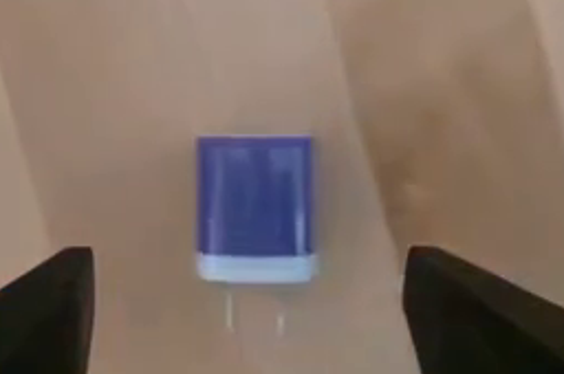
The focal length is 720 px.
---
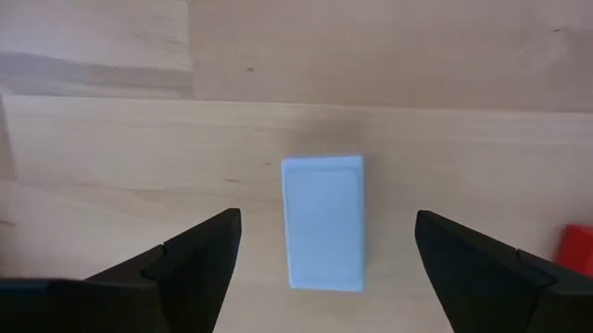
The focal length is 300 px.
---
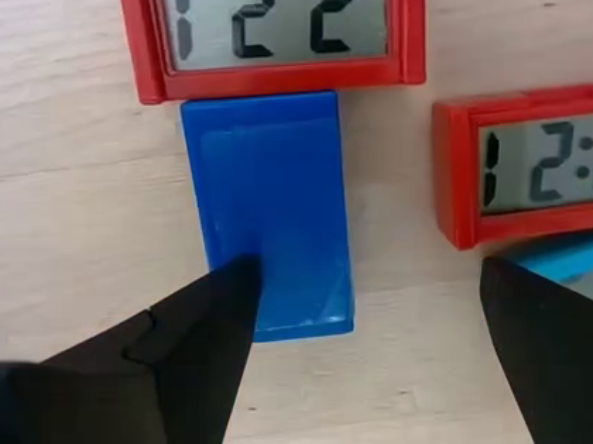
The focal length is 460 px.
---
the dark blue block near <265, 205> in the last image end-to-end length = 6 cm
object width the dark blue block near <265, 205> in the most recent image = 3 cm
